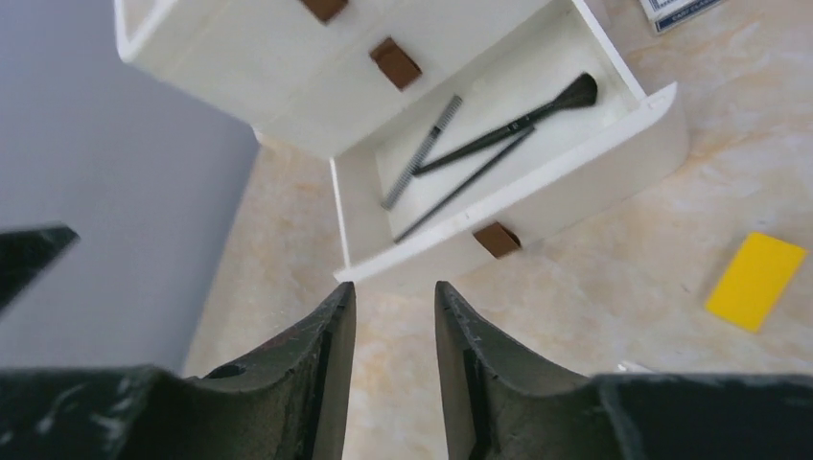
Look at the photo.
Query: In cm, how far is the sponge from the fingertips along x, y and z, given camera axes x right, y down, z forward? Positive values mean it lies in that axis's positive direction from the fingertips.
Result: (19.5, -0.4, 6.8)
